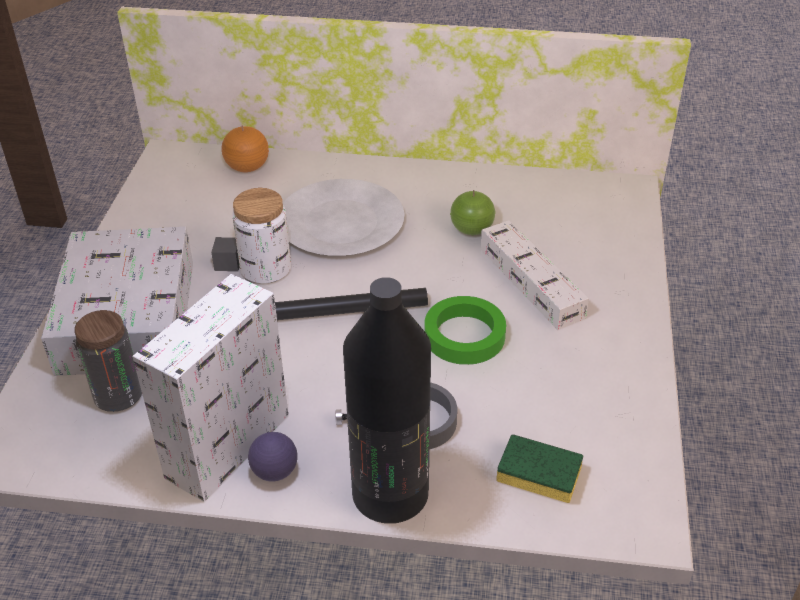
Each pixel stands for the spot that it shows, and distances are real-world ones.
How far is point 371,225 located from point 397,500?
54.2 cm

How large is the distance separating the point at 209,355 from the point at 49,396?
339mm

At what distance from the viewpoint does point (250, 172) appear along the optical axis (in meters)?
1.639

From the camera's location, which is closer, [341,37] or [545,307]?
[545,307]

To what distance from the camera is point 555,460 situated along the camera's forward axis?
45.57 inches

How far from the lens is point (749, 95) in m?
3.218

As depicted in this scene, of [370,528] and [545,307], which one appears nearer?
[370,528]

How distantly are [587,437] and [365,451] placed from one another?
0.309 metres

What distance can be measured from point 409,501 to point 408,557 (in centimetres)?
88.1

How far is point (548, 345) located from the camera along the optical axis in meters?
1.334

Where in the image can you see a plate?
[342, 217]

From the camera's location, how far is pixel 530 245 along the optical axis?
1.430 m

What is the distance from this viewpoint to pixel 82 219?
275.7 centimetres

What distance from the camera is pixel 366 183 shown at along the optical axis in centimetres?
158.8

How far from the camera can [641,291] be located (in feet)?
4.635

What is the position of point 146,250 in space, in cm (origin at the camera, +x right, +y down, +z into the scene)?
(-34.7, -6.8, 138.0)

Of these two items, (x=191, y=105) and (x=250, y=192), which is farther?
(x=191, y=105)

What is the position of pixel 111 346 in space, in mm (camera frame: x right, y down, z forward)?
(-339, 55, 1183)
